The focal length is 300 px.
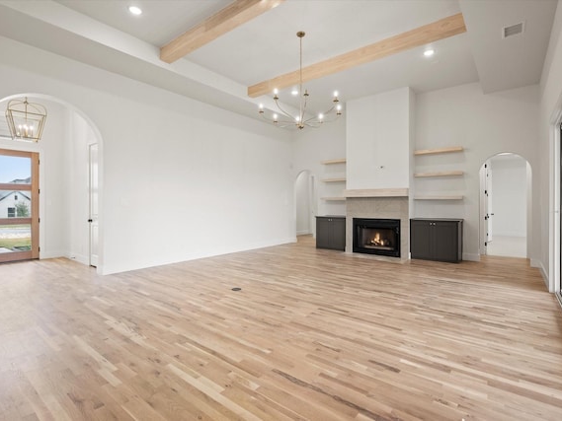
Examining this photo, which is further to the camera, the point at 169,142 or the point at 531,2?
the point at 169,142

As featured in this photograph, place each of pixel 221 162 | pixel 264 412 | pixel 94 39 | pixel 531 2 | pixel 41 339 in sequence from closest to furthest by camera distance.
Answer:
pixel 264 412 → pixel 41 339 → pixel 531 2 → pixel 94 39 → pixel 221 162

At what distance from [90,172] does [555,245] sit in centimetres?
837

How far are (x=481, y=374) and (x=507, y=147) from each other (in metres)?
5.80

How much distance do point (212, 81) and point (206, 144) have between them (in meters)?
1.53

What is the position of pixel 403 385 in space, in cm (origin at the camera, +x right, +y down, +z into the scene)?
(84, 120, 208)

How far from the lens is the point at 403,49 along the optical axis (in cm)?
483

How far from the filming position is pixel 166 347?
2.68 metres

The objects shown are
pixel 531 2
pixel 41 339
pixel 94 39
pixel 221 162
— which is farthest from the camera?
pixel 221 162

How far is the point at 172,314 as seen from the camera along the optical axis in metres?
3.50

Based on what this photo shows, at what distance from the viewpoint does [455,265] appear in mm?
6081

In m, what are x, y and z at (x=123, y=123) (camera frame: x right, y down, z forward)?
(-2.96, -1.64, 5.72)

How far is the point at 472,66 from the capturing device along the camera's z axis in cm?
575

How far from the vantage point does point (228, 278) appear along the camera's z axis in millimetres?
5135

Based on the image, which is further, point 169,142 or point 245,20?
point 169,142

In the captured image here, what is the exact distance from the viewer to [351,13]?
13.9ft

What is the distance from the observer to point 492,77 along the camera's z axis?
5566 millimetres

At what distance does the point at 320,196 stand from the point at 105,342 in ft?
23.6

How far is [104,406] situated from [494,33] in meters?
5.72

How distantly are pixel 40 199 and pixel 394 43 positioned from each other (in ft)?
27.0

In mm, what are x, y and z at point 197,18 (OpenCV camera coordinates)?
(-1216, -2788, 4400)

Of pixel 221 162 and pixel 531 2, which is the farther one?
pixel 221 162

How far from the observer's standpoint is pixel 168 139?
6.44m
